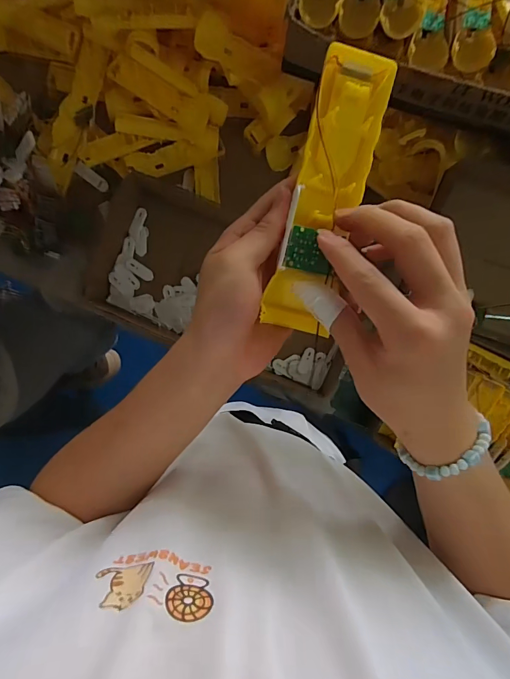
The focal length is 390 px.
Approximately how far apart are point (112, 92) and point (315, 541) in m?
0.738

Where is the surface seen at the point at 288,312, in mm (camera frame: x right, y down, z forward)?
(24, -18, 282)

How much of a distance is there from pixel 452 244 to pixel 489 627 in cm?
24.5

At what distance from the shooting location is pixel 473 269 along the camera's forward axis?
0.626 m

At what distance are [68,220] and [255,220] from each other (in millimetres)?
542

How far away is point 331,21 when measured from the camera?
21.46 inches

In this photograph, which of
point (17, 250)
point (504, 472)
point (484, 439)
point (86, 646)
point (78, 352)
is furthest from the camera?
point (78, 352)

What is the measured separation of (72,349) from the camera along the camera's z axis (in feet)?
2.911

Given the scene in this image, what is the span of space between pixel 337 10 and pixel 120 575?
0.657 metres

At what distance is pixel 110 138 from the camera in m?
0.663

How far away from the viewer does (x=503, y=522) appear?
28.7 centimetres

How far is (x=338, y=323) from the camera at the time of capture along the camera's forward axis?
0.792 ft

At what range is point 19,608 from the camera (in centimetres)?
18.2

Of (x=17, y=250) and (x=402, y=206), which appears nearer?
(x=402, y=206)

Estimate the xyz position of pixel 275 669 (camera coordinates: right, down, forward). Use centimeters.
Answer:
(0.9, 15.2, 16.2)

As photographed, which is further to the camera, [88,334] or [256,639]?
[88,334]

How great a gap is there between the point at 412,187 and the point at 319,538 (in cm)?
61.3

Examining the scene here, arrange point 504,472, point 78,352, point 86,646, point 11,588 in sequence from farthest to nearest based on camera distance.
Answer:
1. point 78,352
2. point 504,472
3. point 11,588
4. point 86,646

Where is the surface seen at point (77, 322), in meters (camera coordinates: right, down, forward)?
(-0.403, -0.034, 0.879)

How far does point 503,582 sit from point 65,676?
31.1 cm

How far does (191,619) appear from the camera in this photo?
0.584ft

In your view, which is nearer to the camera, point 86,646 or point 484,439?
point 86,646

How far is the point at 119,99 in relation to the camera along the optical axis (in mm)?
676
